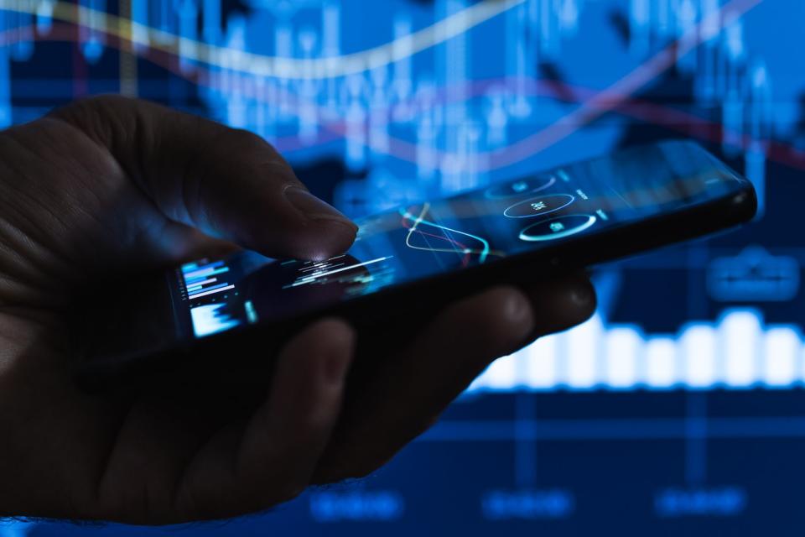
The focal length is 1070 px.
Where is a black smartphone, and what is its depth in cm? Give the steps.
Location: (411, 262)
Edges: (79, 352), (748, 181)
Size in pixels = sqrt((748 - 79)**2 + (352 - 181)**2) = 691 px
True size ~ 14.5 cm
Depth = focal length * true size / size in pixels = 1070 * 14.5 / 691 = 22.5 cm
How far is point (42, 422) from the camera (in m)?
0.241
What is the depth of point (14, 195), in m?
0.277
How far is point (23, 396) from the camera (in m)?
0.243
